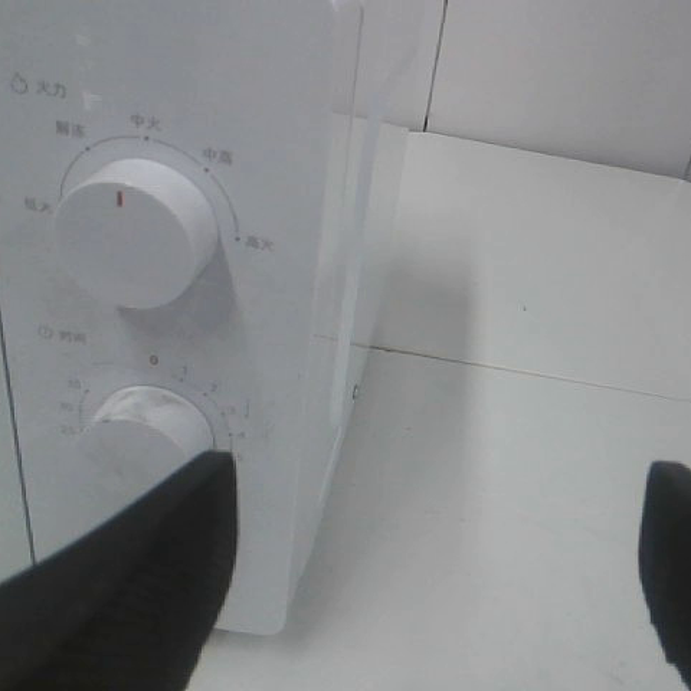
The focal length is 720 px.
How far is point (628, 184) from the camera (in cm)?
89.7
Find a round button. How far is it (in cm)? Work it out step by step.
Pixel: (136, 226)
Edges: (82, 286), (187, 180)
Span in the image = sqrt((187 - 82)^2 + (286 - 180)^2) = 149 px
Real span ≈ 3.9 cm
Distance = focal length * real span / span in the image = 720 * 3.9 / 149 = 18.8 cm
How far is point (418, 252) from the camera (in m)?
0.630
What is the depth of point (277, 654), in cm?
28.7
